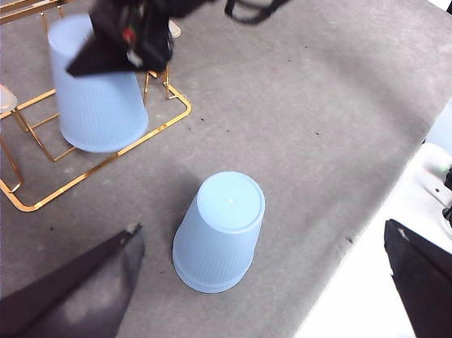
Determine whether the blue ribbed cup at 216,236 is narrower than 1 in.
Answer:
no
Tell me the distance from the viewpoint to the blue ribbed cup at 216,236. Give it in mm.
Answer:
about 284 mm
